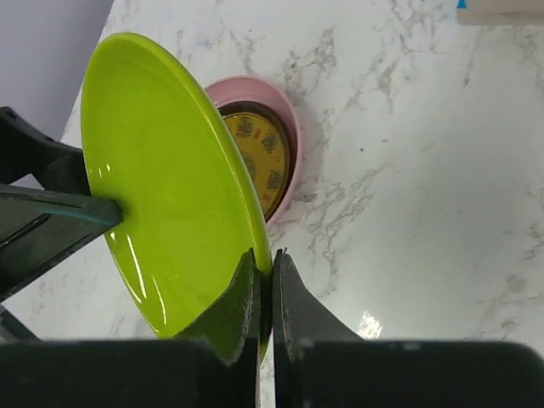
the point at (353, 245) camera depth:
37.6 cm
the point at (65, 150) depth (from camera):
30.3 cm
the point at (37, 199) depth value:
21.2 cm
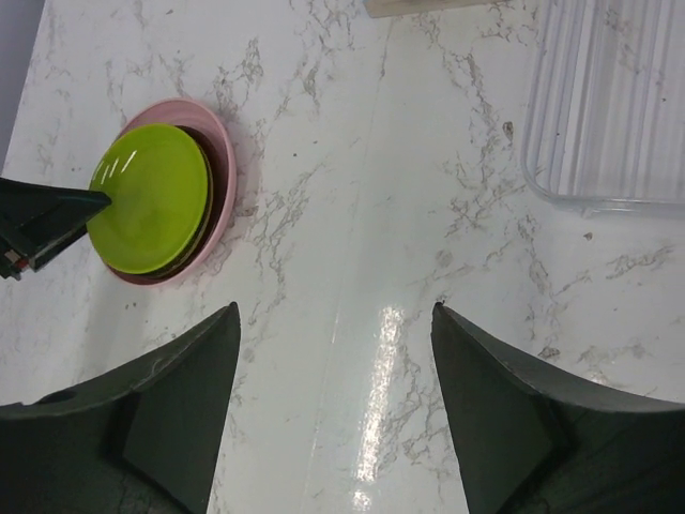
the point at (549, 482) camera depth:
6.8 cm
the point at (521, 51) depth (from camera):
31.3 cm
the point at (127, 208) depth value:
43.4 cm
